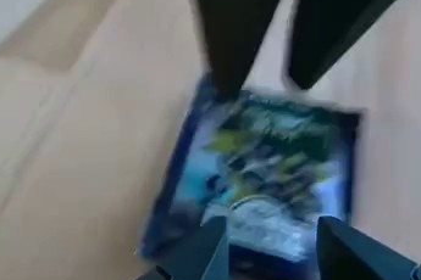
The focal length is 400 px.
(1) remaining end effector advance to the sachet seen at (253, 182)? (in inches)
Solution: About 1.3 inches
